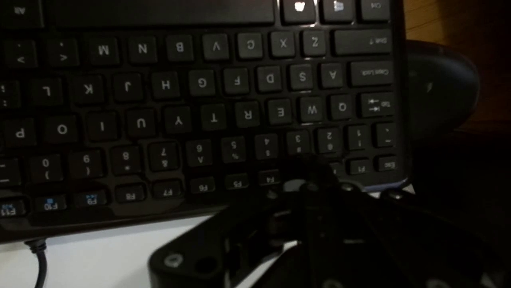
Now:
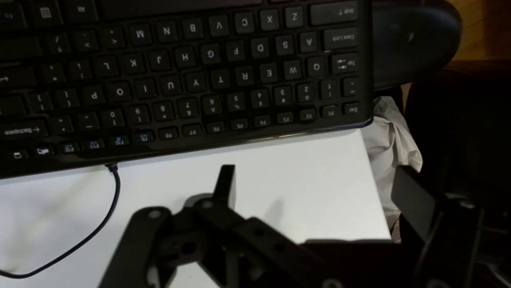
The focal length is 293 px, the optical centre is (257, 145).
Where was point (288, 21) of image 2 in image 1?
[306, 47]
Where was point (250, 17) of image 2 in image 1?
[258, 39]
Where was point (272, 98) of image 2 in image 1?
[284, 146]
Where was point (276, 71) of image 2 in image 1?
[289, 109]
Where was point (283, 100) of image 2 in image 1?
[299, 149]
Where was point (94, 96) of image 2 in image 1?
[20, 134]
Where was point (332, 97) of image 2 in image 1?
[363, 147]
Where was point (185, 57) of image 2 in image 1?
[166, 84]
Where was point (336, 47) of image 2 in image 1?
[366, 83]
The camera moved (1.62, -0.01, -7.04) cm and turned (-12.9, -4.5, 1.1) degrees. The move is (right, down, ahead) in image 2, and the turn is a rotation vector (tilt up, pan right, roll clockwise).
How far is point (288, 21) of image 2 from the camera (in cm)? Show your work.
In image 1: (306, 47)
Lens distortion: small
With the camera's turn undone = (306, 47) rotated by (12.9, 4.5, -1.1) degrees = (334, -38)
Shift in y = -38 - 21 = -59 px
Pixels from centre = -38 - 145 = -183 px
Depth = (focal length * move down - pixels from centre * move ahead) / shift = (293 * (-0.01) - (-183) * (-7.04)) / (-59) = (-2.93 - 1288.32) / (-59) = -1291.25 / (-59) = 21.9 cm
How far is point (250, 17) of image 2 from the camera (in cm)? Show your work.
In image 1: (258, 39)
Lens distortion: small
With the camera's turn undone = (258, 39) rotated by (12.9, 4.5, -1.1) degrees = (280, -45)
Shift in y = -45 - 17 = -62 px
Pixels from centre = -45 - 145 = -190 px
Depth = (focal length * move down - pixels from centre * move ahead) / shift = (293 * (-0.01) - (-190) * (-7.04)) / (-62) = (-2.93 - 1337.6) / (-62) = -1340.53 / (-62) = 21.6 cm
